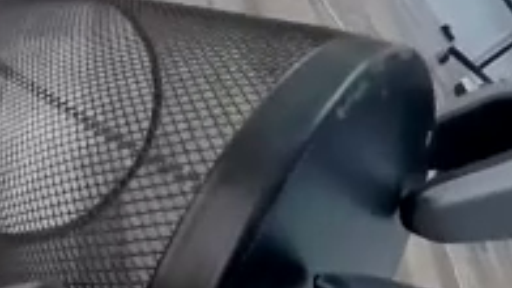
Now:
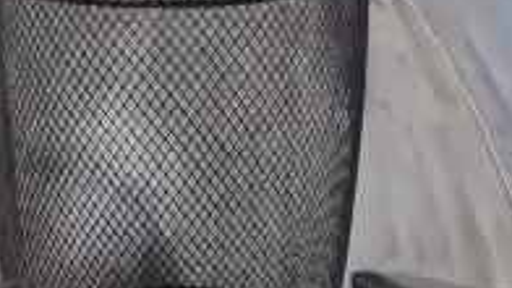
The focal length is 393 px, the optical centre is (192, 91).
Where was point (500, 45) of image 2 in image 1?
[396, 24]
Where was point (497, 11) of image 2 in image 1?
out of view
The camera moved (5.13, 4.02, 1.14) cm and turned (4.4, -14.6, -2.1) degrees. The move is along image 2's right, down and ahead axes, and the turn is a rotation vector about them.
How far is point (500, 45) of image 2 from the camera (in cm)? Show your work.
Match in image 1: (396, 24)
Lens distortion: too large to triangulate
Estimated depth ≈ 122.2 cm
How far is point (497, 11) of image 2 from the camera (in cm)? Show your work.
Match in image 1: out of view, so can't triangulate
Estimated depth ≈ 152.2 cm
